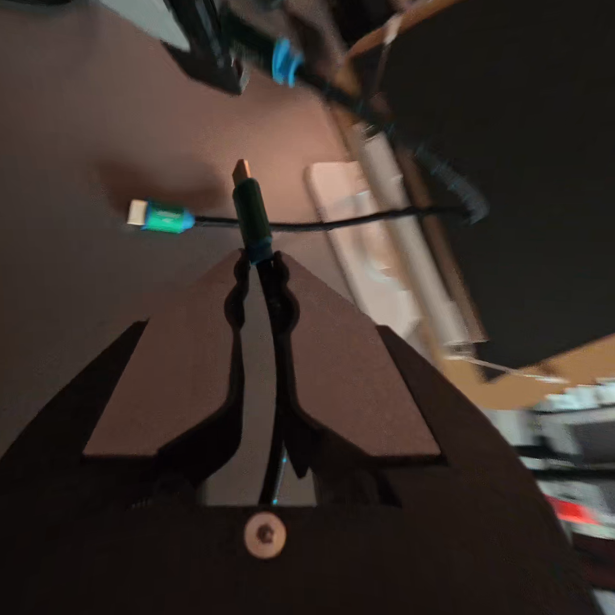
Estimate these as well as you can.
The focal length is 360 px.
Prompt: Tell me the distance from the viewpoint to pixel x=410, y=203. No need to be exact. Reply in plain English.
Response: The estimated depth of pixel x=410, y=203 from the camera is 12 in.

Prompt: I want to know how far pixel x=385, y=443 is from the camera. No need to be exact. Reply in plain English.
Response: Pixel x=385, y=443 appears at a camera distance of 3 in.

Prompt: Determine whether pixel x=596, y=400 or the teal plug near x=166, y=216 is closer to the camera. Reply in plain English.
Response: Of the teal plug near x=166, y=216 and pixel x=596, y=400, the one nearer the lens is the teal plug near x=166, y=216.

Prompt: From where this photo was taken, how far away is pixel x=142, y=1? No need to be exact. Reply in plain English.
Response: The distance between the lens and pixel x=142, y=1 is 5 in.

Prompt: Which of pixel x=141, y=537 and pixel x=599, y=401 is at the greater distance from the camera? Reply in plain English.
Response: Of pixel x=141, y=537 and pixel x=599, y=401, the one sitting further away is pixel x=599, y=401.

